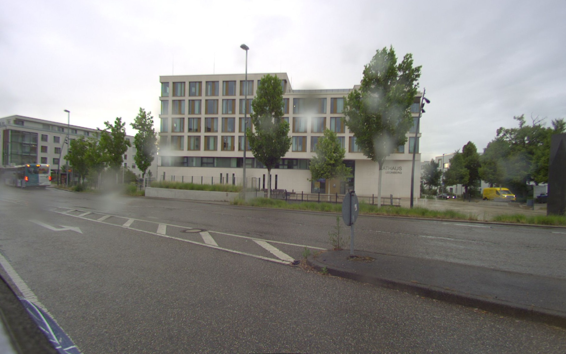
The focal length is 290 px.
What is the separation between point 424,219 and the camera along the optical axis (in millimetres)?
11614

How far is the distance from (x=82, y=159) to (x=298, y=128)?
3246 cm

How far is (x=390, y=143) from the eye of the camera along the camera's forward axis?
14.4 metres

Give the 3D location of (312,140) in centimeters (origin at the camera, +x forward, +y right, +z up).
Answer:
(5123, 598, 599)

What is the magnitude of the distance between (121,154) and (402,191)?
41.8 m

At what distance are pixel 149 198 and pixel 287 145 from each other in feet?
40.8

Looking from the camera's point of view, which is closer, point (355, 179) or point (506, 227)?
point (506, 227)

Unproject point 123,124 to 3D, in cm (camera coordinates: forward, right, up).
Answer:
(2973, -1565, 510)

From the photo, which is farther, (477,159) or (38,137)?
(38,137)

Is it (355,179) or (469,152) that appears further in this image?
(469,152)

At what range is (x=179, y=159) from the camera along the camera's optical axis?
5516 cm

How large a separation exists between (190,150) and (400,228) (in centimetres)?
5028

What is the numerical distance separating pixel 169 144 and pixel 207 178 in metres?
9.94

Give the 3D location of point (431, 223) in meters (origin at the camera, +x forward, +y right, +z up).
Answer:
(10.57, 5.49, -1.65)

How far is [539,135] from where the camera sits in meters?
49.6

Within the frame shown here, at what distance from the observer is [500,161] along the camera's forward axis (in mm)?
33315

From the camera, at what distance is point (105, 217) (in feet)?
40.2

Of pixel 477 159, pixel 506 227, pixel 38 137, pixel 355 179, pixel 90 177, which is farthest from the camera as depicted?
pixel 38 137

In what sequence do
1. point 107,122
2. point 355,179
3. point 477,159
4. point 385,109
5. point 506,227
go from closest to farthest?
point 506,227
point 385,109
point 107,122
point 355,179
point 477,159

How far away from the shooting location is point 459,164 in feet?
147

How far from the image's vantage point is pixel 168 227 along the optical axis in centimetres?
962

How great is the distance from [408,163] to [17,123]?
94.1 metres

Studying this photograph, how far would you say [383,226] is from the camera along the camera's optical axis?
9786mm
